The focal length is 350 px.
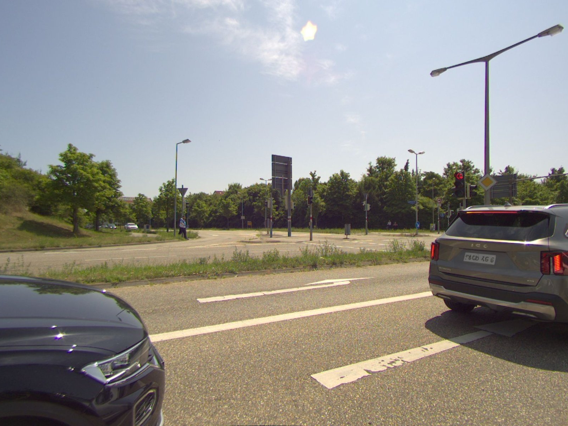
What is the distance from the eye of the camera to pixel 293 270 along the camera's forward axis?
949 cm

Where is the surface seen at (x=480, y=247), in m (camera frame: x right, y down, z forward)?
(2.51, 0.43, 4.63)

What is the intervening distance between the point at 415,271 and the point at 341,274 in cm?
221

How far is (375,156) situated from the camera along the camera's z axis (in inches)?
2757

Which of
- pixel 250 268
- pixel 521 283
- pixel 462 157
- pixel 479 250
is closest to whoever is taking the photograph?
pixel 521 283

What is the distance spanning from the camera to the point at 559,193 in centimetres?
6416

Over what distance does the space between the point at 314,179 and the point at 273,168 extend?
4253 cm

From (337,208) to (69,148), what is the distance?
45002 mm

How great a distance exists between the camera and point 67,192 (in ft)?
86.8

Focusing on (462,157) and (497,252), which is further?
(462,157)

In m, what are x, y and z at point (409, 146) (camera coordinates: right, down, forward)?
(11.30, -5.75, 32.27)

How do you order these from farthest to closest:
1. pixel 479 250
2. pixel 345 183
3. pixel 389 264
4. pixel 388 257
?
1. pixel 345 183
2. pixel 388 257
3. pixel 389 264
4. pixel 479 250

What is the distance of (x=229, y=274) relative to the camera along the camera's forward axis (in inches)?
340

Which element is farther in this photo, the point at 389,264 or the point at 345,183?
the point at 345,183

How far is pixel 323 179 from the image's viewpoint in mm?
77717

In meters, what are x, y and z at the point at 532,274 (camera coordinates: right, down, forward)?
(2.89, 0.69, 4.23)

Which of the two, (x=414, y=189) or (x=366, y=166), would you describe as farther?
(x=366, y=166)

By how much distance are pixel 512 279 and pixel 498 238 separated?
52 centimetres

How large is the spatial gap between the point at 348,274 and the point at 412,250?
519 centimetres

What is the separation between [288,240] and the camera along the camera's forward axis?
2040cm

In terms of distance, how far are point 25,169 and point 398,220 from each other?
51008 mm

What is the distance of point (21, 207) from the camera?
2902 cm

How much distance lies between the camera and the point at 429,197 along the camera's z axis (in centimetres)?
5969
